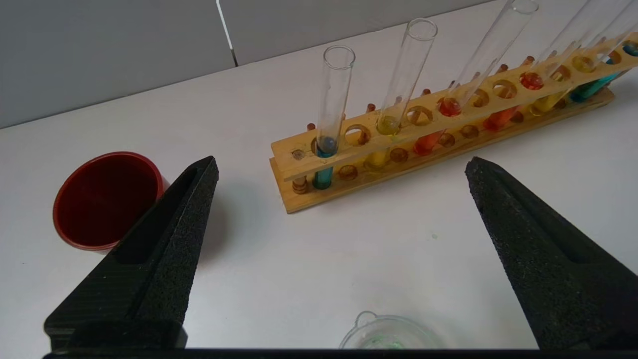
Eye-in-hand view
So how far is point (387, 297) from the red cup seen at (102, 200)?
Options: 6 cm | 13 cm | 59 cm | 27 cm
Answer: 27 cm
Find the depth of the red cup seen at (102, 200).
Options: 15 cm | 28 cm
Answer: 28 cm
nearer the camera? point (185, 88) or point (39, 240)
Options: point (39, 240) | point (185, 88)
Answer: point (39, 240)
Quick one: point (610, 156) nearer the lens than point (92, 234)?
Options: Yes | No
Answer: No
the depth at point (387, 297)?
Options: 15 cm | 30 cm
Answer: 30 cm
